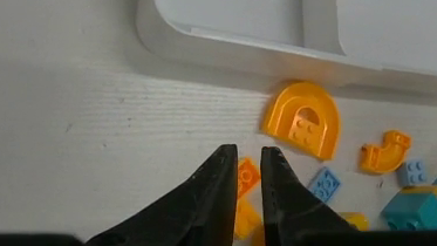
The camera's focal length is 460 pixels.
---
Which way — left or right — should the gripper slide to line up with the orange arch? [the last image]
right

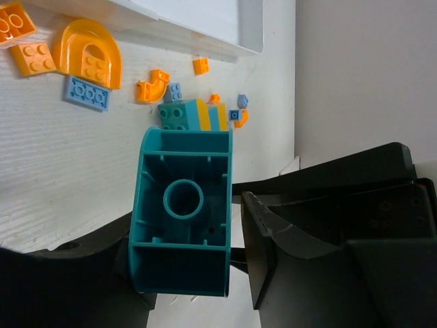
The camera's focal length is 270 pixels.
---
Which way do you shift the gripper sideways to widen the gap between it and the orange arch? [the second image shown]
right

